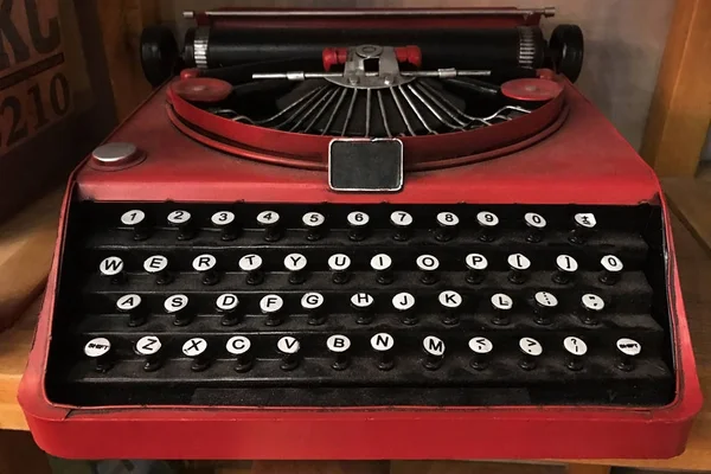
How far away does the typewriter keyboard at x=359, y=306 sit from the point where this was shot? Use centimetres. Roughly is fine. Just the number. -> 46
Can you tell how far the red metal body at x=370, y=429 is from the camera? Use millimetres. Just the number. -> 444
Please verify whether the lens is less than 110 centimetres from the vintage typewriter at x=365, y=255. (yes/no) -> yes
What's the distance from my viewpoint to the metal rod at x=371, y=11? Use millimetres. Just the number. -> 630
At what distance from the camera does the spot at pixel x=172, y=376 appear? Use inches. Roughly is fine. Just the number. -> 18
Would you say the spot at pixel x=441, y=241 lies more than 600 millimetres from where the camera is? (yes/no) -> no
